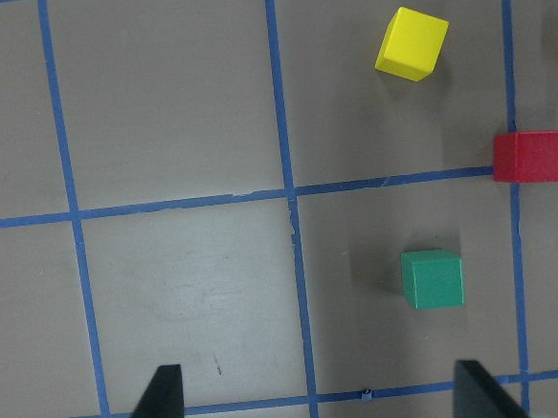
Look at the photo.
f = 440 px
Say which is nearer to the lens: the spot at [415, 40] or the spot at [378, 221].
Closer: the spot at [415, 40]
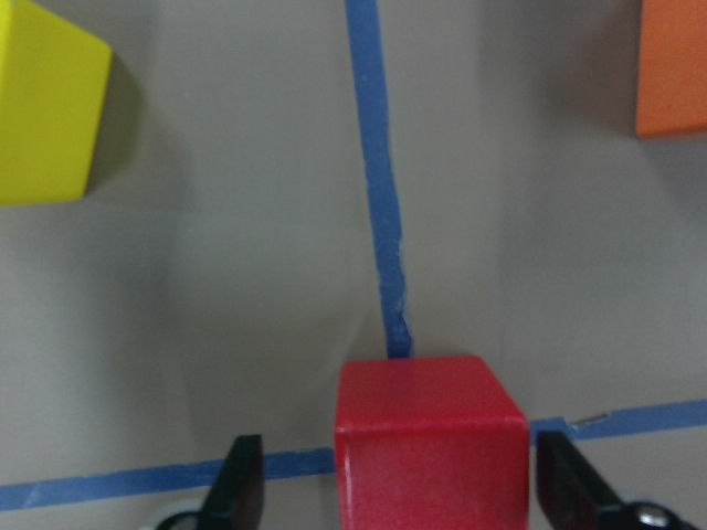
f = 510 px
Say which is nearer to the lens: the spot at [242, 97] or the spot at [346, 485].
Closer: the spot at [346, 485]
